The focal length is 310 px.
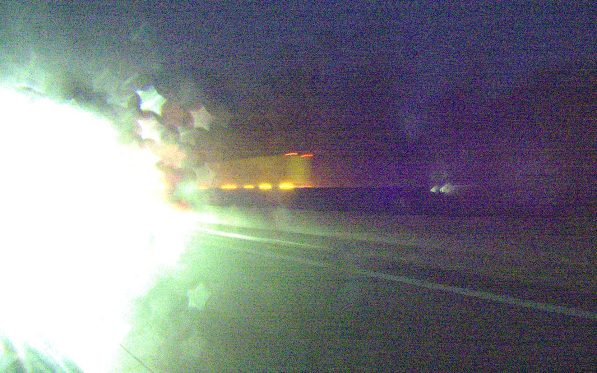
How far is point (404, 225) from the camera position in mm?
6338

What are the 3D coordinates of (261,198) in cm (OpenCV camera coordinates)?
(-116, 45, 1108)

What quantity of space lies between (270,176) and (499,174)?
21.9 meters

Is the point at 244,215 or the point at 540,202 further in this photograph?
the point at 244,215

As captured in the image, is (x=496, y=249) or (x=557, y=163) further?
(x=557, y=163)

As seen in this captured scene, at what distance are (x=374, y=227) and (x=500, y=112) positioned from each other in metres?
28.0

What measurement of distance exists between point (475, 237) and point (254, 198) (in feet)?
24.4

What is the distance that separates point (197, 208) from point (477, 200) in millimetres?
9030

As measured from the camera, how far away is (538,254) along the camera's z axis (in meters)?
4.90

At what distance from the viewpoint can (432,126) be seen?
3294 cm

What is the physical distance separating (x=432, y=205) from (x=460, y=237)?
1.35 m

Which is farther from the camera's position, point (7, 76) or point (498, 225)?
point (498, 225)

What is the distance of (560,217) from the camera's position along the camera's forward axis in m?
4.92

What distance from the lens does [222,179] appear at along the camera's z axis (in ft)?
121

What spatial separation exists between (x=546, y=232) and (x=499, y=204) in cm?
145

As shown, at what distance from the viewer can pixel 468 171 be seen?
1230 inches

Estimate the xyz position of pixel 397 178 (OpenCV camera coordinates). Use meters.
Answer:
(12.00, -0.81, 35.97)

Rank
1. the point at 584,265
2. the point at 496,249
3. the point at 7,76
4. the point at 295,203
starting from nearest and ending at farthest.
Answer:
the point at 7,76 < the point at 584,265 < the point at 496,249 < the point at 295,203

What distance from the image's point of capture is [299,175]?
3107cm

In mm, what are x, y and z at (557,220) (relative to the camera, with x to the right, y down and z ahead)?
(4082, 520, 4794)

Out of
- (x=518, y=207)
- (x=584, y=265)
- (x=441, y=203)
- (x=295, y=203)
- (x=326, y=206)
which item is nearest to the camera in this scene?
(x=584, y=265)

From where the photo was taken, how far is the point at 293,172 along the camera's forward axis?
29.9 meters

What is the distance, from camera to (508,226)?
515 cm
